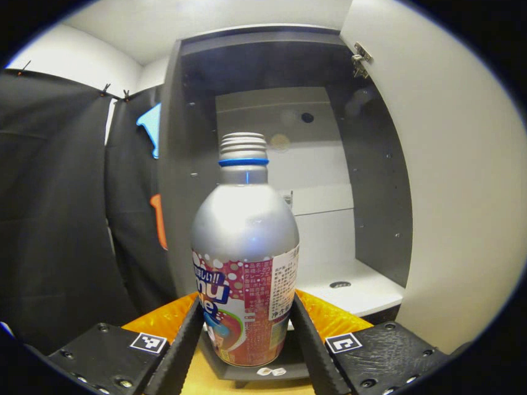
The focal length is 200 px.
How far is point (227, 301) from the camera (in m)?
0.088
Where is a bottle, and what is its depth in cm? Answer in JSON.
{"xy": [245, 230], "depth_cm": 8.6}
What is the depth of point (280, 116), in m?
0.487
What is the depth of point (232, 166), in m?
0.098
